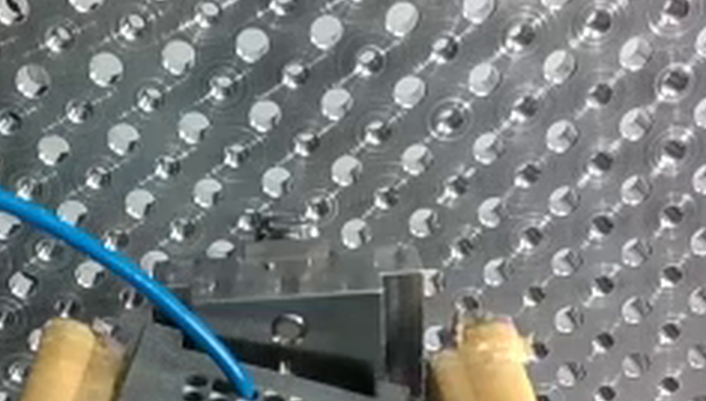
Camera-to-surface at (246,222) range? 258 mm
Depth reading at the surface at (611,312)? 282 mm
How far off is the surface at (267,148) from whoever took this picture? 250 mm
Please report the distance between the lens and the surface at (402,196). 260 mm
